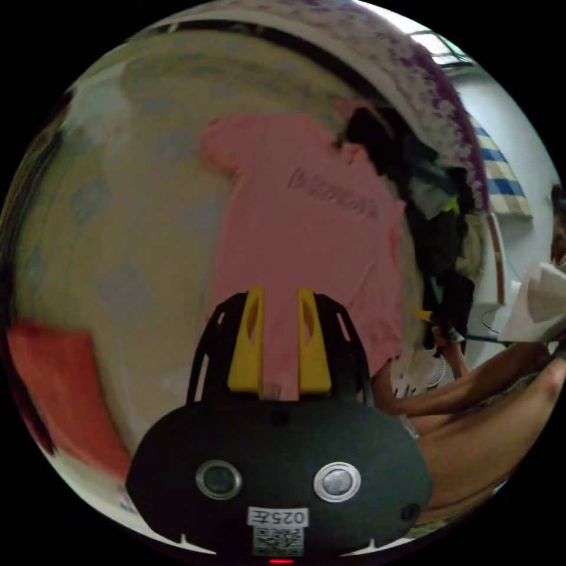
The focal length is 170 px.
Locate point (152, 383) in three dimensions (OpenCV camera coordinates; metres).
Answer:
(-0.206, 0.146, 0.184)

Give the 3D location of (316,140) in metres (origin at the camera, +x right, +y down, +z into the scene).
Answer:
(0.092, -0.426, 0.358)

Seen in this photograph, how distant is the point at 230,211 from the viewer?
249 millimetres

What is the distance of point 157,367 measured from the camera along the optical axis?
192 millimetres

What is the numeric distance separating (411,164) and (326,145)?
0.574 meters

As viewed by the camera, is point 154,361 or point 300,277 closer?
point 154,361

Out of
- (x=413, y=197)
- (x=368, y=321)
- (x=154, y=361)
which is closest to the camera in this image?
(x=154, y=361)

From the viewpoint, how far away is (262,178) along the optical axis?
27.3cm

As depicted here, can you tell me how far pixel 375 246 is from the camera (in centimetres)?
45.2

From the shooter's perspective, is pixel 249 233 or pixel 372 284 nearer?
pixel 249 233

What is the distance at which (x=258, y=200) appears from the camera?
0.270 m

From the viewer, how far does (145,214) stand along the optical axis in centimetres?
18.3

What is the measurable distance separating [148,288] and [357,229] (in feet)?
1.545

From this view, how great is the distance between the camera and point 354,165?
1.418ft

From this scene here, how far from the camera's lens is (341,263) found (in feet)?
1.207

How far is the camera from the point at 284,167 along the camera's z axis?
0.297 meters

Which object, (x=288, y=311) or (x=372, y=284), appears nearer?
(x=288, y=311)

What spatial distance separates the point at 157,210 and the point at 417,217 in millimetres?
994

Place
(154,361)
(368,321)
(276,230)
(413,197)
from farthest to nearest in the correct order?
(413,197) > (368,321) > (276,230) > (154,361)

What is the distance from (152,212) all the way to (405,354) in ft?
3.207

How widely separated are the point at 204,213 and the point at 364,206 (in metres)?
0.439

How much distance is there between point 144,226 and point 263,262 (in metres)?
0.202

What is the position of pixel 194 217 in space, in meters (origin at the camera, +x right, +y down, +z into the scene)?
(-0.139, -0.111, 0.223)
